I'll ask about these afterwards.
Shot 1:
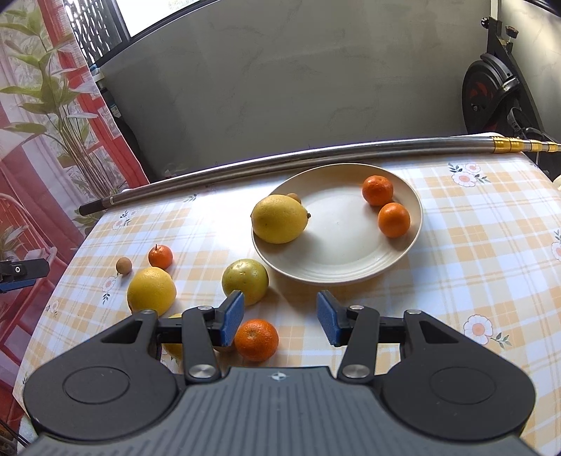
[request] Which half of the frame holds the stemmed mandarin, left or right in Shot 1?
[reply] left
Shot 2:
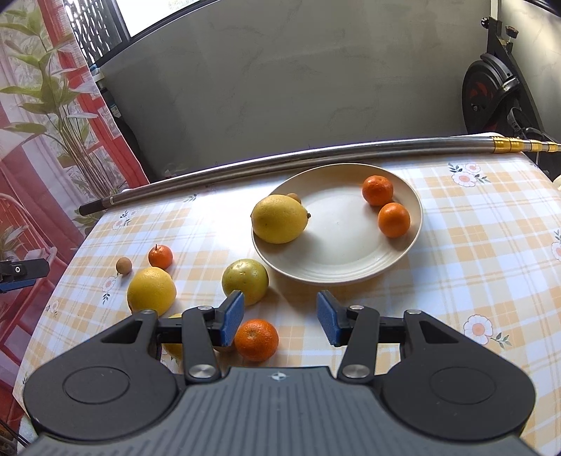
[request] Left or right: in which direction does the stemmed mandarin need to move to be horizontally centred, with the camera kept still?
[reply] right
